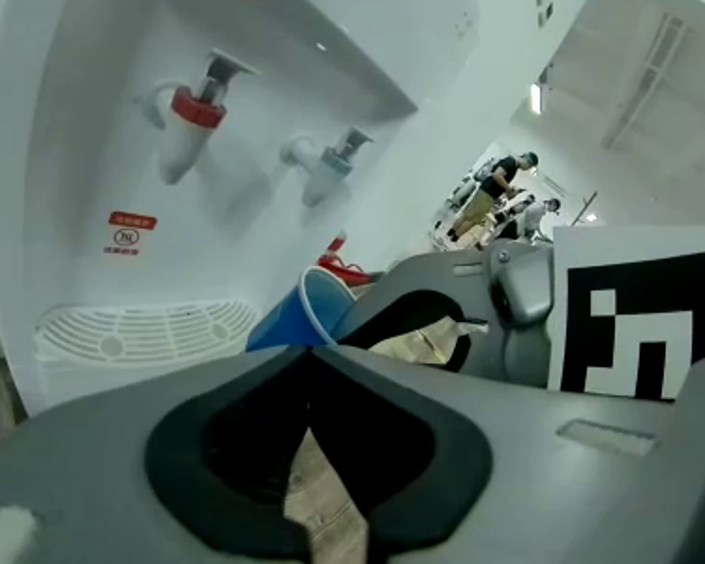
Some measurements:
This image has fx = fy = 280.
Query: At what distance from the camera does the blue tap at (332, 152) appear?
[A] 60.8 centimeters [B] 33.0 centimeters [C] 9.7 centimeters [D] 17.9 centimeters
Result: D
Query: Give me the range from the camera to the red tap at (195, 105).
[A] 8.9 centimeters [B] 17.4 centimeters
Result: A
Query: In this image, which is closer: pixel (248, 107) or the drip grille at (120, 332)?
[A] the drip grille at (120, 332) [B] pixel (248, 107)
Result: B
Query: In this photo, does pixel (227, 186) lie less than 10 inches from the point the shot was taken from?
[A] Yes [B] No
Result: A
